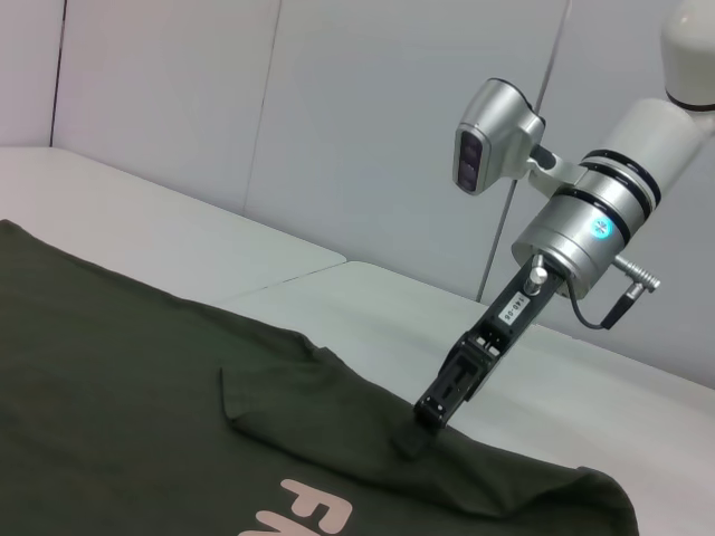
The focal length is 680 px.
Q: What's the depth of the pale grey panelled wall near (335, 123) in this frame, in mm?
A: about 916 mm
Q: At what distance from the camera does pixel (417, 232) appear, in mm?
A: about 896 mm
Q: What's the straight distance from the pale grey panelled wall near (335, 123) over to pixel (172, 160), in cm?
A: about 28.2 cm
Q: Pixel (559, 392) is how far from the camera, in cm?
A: about 65.0 cm
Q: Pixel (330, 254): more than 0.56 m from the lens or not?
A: yep
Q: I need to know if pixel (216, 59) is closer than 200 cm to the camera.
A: yep
